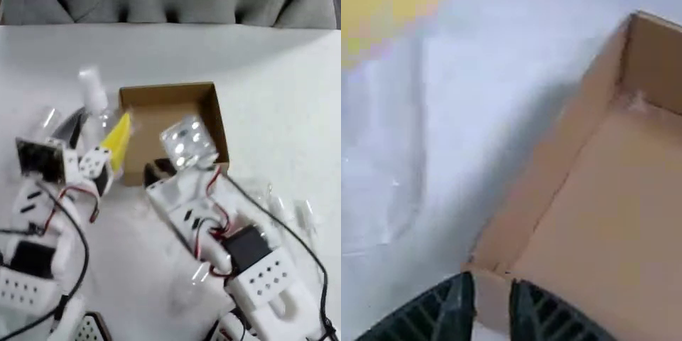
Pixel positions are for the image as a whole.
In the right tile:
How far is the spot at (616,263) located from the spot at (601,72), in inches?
About 3.5 in apart.
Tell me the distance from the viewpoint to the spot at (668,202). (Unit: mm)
Roughly 310 mm from the viewpoint.
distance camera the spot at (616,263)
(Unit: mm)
Looks like 291 mm.
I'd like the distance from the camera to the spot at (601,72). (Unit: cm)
29.8 cm from the camera.
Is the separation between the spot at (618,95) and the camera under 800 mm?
Yes
